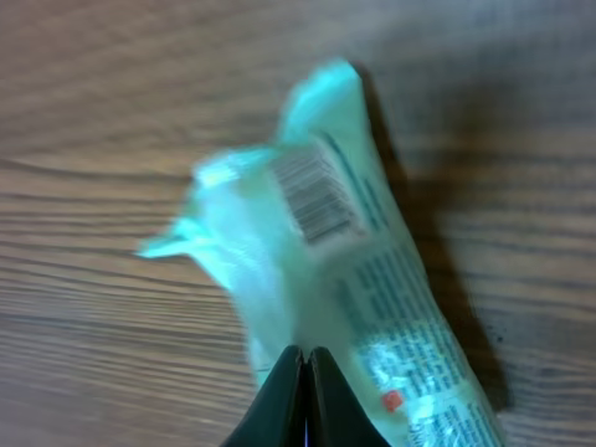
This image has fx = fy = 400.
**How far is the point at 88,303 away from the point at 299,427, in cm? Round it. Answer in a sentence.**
A straight line from the point at 88,303 to the point at 299,427 would be 14 centimetres long.

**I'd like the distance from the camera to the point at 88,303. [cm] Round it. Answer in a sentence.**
Relative to the camera, the point at 88,303 sits at a depth of 17 centimetres.

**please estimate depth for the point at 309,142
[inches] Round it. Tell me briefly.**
The point at 309,142 sits 4 inches from the camera.

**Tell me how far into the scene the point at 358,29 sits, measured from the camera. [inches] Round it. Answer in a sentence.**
Relative to the camera, the point at 358,29 sits at a depth of 4 inches.

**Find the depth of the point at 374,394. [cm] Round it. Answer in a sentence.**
The point at 374,394 lies at roughly 13 centimetres from the camera.

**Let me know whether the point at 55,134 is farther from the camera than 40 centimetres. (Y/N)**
N

